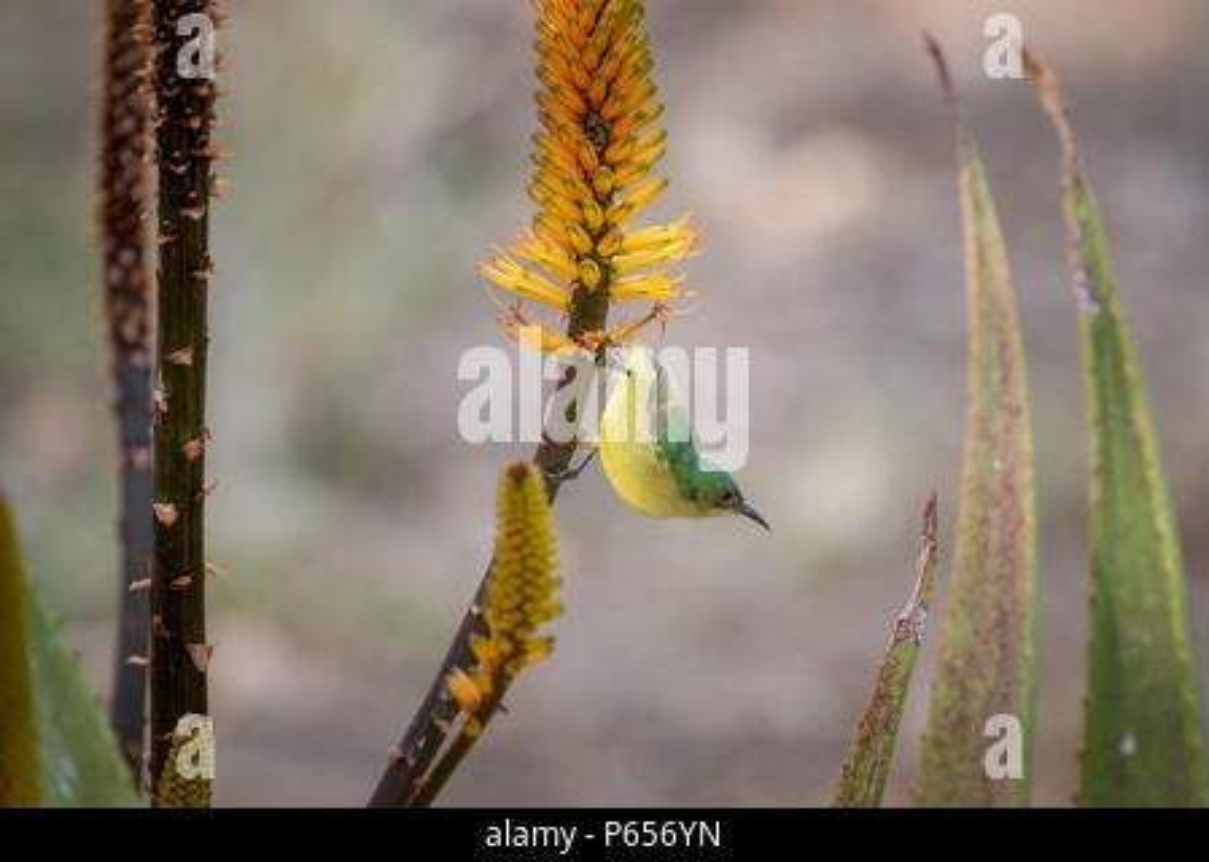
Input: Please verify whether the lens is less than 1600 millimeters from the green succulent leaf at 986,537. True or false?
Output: true
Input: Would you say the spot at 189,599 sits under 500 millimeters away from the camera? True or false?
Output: false
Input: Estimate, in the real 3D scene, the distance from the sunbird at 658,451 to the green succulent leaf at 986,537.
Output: 130 millimeters
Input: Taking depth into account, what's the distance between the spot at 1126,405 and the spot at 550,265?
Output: 232 millimeters
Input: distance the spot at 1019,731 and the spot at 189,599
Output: 324 millimeters
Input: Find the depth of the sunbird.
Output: 738 millimeters
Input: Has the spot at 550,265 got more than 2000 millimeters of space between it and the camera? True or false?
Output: false
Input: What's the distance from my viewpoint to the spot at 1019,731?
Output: 760 millimeters
